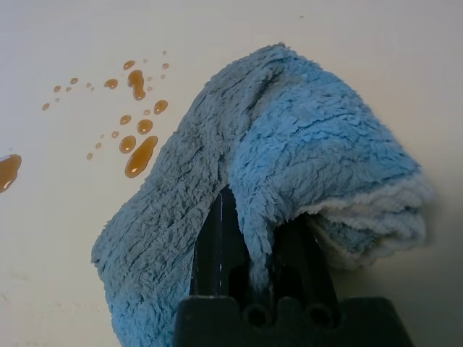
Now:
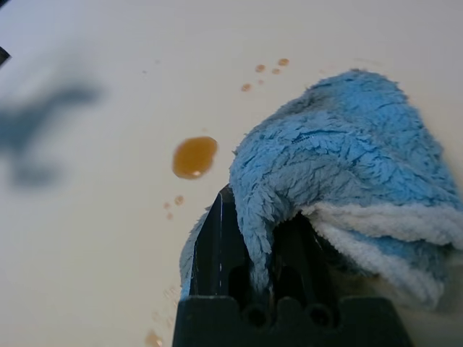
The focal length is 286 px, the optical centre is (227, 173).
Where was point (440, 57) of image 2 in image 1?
[183, 63]
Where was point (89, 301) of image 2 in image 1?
out of view
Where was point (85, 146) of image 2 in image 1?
out of view
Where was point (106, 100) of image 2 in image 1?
out of view
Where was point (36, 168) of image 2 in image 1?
out of view
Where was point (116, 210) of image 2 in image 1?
out of view
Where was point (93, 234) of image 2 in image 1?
out of view
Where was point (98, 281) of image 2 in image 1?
out of view
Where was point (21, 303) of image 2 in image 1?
out of view
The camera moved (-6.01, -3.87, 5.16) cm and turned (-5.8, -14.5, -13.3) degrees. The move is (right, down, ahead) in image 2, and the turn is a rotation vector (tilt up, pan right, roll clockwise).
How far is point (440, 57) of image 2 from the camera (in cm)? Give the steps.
Same point in image 1: (183, 63)
Lens distortion: small
Corrected for the turn = (183, 63) rotated by (5.8, 14.5, 13.3) degrees = (286, 29)
Disparity in x = 286 - 440 = -154 px
Pixels from centre = 286 - 227 = 59 px
Depth = (focal length × move right - pixels from centre × move ahead) / disparity = (286 × (-6.01) - 59 × 5.16) / (-154) = (-1718.86 - 304.44) / (-154) = -2023.3 / (-154) = 13.1 cm
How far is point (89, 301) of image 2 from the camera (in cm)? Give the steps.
Same point in image 1: out of view, so can't triangulate
Depth ≈ 16.1 cm
